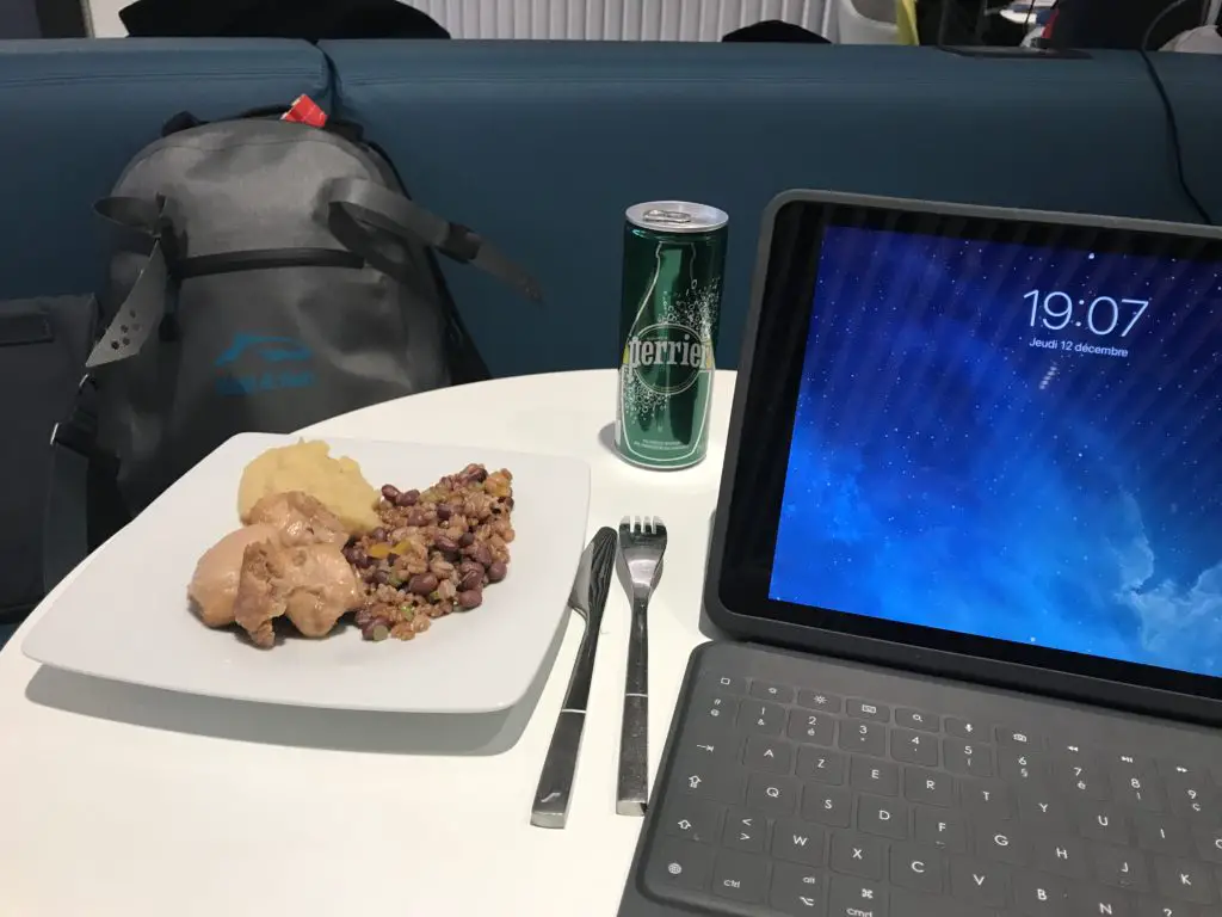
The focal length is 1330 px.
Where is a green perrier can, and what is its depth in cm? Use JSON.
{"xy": [668, 330], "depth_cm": 73.2}
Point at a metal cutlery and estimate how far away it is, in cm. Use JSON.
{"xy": [576, 683], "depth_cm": 59.2}
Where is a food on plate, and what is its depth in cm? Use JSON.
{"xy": [353, 549], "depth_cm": 63.9}
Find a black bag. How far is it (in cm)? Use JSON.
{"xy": [259, 302], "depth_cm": 100.7}
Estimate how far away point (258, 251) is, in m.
1.011
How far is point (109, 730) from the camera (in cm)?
56.6
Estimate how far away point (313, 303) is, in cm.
101.9
